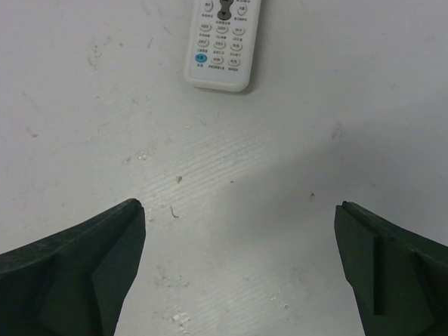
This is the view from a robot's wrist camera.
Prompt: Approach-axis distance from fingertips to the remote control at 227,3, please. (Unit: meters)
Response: About 0.163 m

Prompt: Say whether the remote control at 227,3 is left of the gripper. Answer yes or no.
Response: Yes

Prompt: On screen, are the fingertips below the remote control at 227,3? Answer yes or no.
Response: Yes

